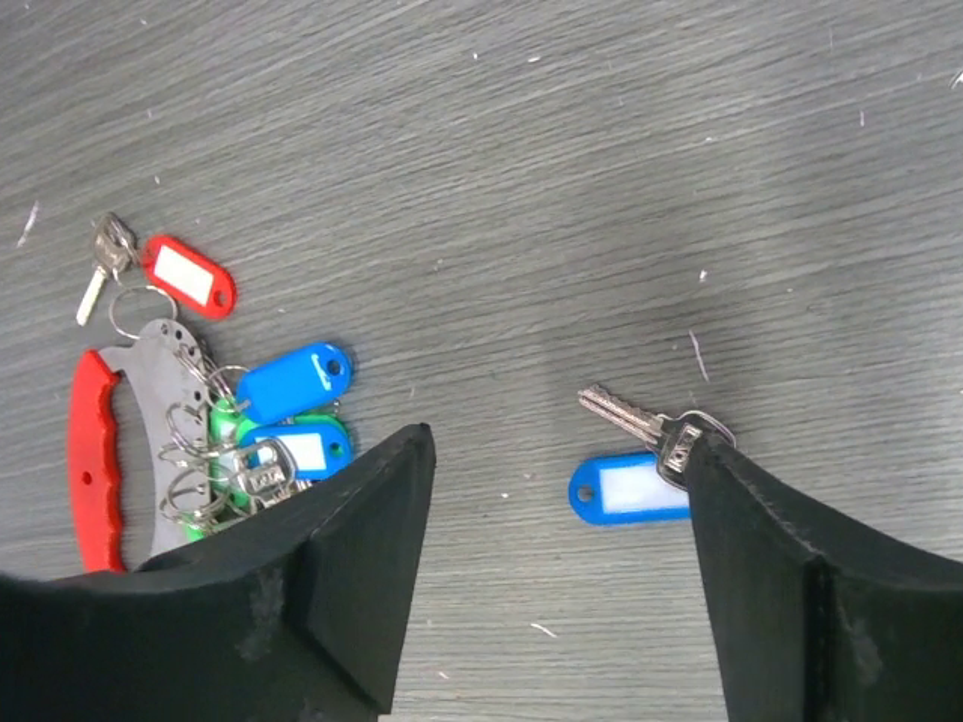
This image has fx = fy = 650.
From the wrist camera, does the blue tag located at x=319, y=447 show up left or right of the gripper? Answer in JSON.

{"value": "left"}

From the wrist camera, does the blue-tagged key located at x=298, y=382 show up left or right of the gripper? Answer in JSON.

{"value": "left"}

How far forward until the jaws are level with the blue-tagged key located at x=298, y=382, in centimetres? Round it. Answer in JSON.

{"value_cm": 7}

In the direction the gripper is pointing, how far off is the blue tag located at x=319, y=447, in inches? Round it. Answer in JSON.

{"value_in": 2}

